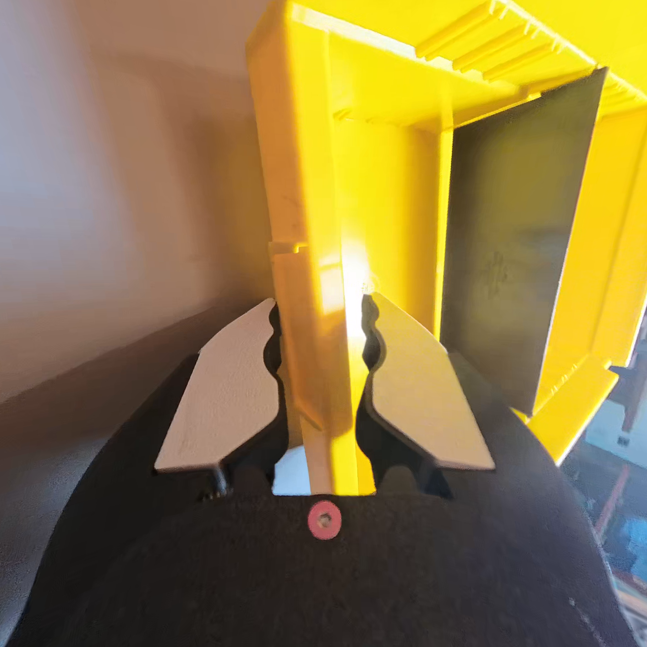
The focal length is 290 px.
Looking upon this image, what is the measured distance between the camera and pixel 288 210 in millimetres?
99

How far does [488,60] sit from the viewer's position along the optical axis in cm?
11.8

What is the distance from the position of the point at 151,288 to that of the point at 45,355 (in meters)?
0.041

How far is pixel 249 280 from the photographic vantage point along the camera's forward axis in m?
0.139

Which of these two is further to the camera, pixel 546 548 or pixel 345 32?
pixel 345 32

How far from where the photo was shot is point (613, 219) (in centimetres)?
25.9

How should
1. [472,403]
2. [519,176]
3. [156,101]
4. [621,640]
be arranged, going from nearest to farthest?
1. [621,640]
2. [472,403]
3. [156,101]
4. [519,176]

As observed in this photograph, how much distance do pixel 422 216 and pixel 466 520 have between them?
18.4cm

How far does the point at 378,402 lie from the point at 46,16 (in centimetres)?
14.7

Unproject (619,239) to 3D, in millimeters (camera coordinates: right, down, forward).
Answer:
(270, -77, 259)

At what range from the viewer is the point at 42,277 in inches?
3.80

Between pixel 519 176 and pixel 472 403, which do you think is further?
pixel 519 176

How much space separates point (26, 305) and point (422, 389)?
0.130 meters

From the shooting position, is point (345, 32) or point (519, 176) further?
point (519, 176)

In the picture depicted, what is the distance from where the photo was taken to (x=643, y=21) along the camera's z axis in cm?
10.9

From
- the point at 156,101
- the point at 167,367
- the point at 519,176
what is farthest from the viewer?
the point at 519,176

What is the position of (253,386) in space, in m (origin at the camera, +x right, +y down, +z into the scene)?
(-0.020, 0.018, 0.081)

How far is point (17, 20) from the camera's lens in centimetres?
8.0

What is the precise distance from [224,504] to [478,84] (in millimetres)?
189

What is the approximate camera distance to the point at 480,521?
0.050 metres

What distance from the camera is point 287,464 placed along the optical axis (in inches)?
7.20

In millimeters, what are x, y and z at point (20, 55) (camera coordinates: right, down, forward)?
(-88, -78, 82)

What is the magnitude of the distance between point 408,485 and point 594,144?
35.2cm
